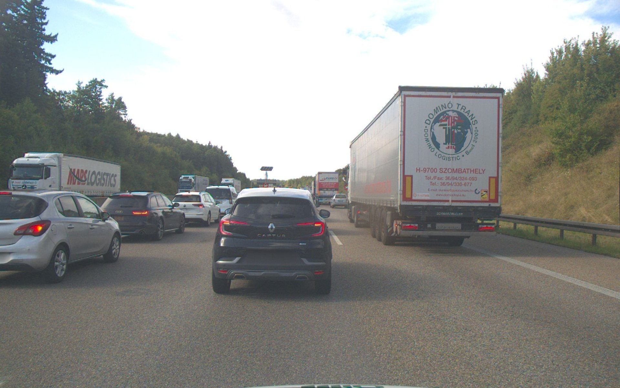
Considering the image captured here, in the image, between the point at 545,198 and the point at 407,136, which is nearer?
the point at 407,136

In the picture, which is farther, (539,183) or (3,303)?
(539,183)

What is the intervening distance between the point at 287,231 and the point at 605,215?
18575 millimetres

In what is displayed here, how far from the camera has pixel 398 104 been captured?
13016 millimetres

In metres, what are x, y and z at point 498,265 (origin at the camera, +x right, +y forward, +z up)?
(3.99, 11.34, -1.55)

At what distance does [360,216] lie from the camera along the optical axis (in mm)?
23319

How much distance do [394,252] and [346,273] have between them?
3.69 m

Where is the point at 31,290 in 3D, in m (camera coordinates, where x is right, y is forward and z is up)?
(-4.28, 7.86, -1.43)

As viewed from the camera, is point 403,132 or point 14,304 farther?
point 403,132

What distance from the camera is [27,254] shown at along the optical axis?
26.3 ft

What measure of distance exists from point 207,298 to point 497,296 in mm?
4320

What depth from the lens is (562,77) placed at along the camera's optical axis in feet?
147

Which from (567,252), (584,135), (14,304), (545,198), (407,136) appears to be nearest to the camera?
(14,304)

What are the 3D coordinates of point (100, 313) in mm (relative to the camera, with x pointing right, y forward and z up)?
(-2692, 6544, -1465)

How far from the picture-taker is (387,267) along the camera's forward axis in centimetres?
1067

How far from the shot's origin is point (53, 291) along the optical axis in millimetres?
7808

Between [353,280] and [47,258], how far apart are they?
501cm

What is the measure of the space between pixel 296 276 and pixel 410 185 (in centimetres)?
621

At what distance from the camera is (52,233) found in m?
8.25

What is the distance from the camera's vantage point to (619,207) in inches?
821

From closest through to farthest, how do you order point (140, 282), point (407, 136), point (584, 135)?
point (140, 282), point (407, 136), point (584, 135)

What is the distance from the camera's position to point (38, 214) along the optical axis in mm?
8182

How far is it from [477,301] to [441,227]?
5.48 meters
